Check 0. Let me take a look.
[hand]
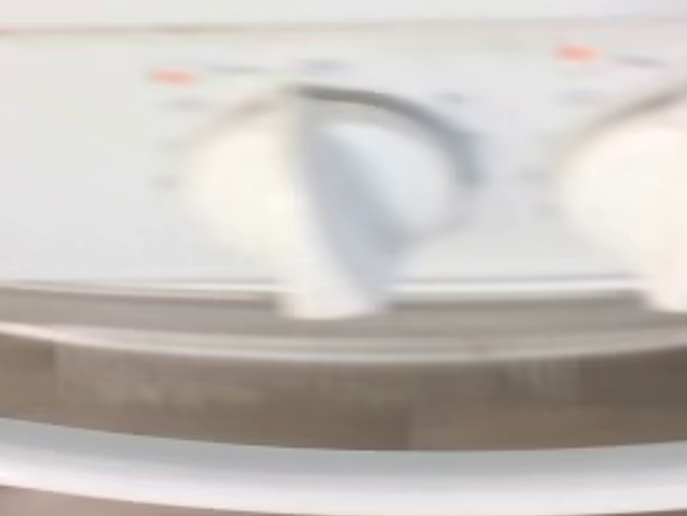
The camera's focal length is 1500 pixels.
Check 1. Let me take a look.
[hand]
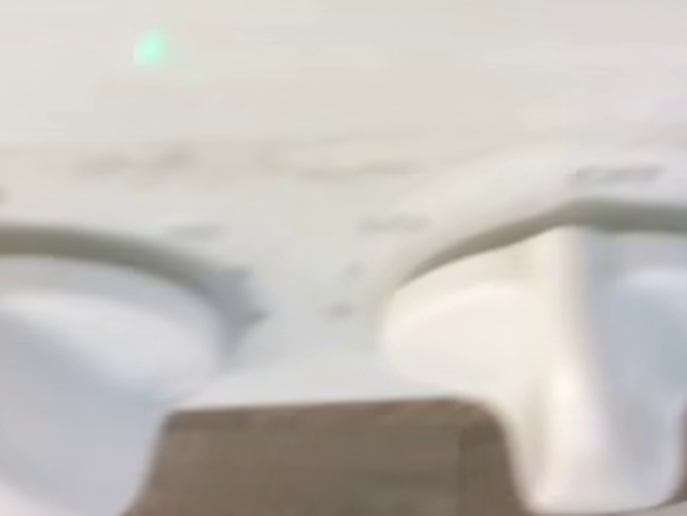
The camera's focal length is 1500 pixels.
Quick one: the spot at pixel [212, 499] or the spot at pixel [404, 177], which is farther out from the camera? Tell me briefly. It would be the spot at pixel [212, 499].
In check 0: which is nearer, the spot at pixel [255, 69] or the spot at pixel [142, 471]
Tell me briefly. the spot at pixel [255, 69]
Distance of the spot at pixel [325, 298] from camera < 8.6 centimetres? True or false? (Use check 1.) false
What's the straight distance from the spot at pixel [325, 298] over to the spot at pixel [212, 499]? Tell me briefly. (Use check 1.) Best guess: 90.6 centimetres.
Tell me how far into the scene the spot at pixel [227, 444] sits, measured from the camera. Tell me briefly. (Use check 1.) 107.4 centimetres or so.
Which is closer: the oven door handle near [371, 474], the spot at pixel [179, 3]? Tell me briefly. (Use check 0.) The spot at pixel [179, 3] is nearer the lens.
